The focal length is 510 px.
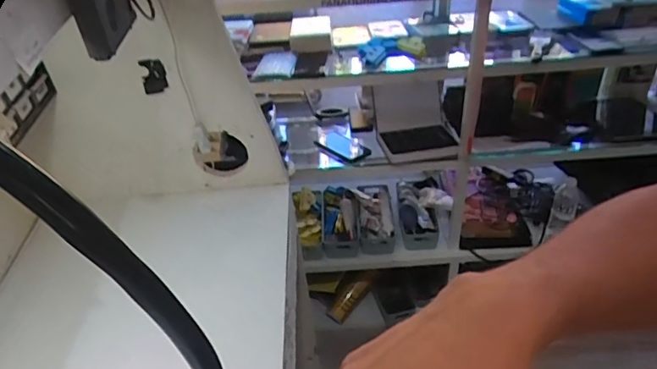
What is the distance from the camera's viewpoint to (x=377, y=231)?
1.384 meters

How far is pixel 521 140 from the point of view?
1.226m

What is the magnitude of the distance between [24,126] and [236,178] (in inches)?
13.52

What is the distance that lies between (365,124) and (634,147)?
0.625 metres

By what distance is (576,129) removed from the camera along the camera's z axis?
4.173 feet

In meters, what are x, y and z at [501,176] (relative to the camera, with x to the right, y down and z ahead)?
(0.507, -0.024, 1.485)

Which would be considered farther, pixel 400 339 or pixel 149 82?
pixel 149 82

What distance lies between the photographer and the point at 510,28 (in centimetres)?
119.8

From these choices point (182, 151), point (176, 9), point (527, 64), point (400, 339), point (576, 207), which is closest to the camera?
point (400, 339)

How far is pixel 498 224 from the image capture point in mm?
1431

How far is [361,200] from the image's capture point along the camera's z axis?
1.433 metres

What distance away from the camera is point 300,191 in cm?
147.0

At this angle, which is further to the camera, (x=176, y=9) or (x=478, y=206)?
(x=478, y=206)

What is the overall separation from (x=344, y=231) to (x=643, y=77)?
84.0cm

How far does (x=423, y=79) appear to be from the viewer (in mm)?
1075

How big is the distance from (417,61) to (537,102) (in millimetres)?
448

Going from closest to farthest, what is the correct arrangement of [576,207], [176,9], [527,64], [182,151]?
[176,9]
[182,151]
[527,64]
[576,207]

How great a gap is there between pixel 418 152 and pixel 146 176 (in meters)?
0.605

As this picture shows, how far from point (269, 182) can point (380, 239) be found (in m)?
0.528

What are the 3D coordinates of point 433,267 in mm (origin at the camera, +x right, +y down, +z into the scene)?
(300, 237, 1454)

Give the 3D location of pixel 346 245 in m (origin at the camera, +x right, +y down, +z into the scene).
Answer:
(0.049, 0.166, 1.368)

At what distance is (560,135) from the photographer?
1.281 metres
